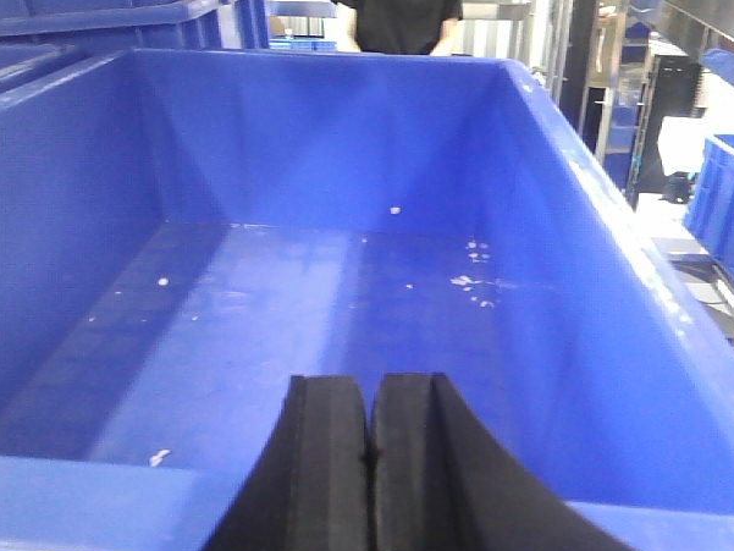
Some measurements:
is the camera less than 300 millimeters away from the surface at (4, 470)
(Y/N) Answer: Y
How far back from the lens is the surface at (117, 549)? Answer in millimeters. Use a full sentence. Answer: In camera coordinates, the surface at (117, 549) has a depth of 134 millimeters.
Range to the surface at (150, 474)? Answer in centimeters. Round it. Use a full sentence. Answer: The distance from the camera to the surface at (150, 474) is 15 centimeters.
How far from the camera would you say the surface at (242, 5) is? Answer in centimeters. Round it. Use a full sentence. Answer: In this image, the depth of the surface at (242, 5) is roughly 70 centimeters.
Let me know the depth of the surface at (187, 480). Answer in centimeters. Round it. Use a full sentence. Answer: Along the camera's viewing axis, the surface at (187, 480) is 15 centimeters out.
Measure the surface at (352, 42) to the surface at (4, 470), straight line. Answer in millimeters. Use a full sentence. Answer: The segment joining the surface at (352, 42) and the surface at (4, 470) has a length of 2327 millimeters.
